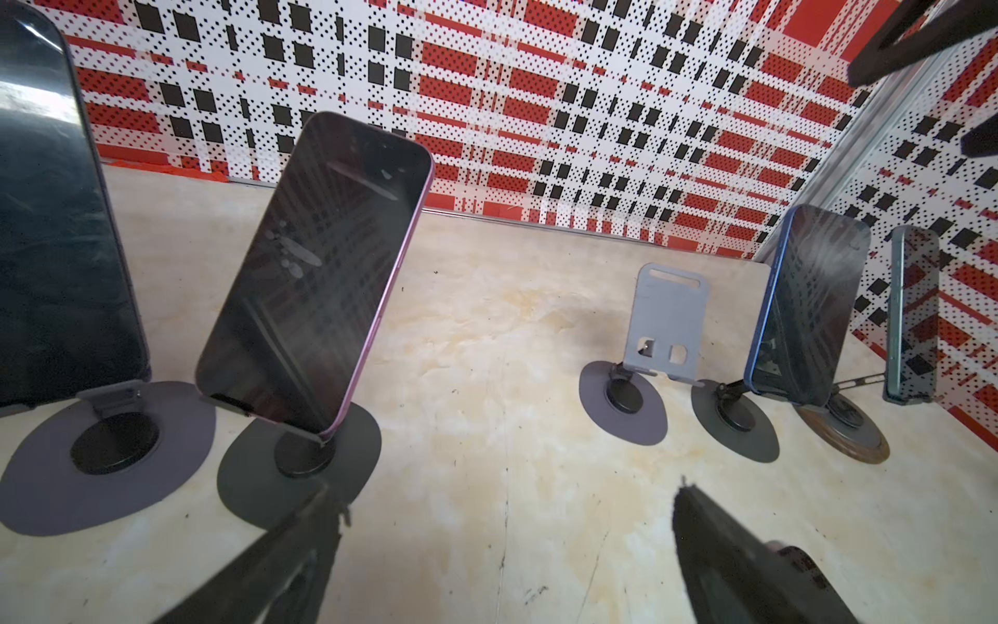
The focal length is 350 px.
1. To start with the rightmost of the two items in the image, which should the arm pick up, the purple-edged phone located at (296,326) or the black phone located at (913,304)?
the black phone
2. Dragging the black phone located at (913,304) to the left in the image: toward the centre or away from the centre?
toward the centre
3. If a grayscale depth render shows close things white and distant things black, which would be blacker, the purple-edged phone located at (296,326) or the black phone located at (913,304)?
the black phone
4. If the purple-edged phone located at (296,326) and the black phone located at (913,304) were lined up directly in front of the lens without changing how far each is from it, which would stay fully visible, the purple-edged phone located at (296,326) or the black phone located at (913,304)?
the purple-edged phone
5. Moving sideways, through which edge could the grey round-based stand located at (261,495) leave the frame after the shorter trip: right or left?
left
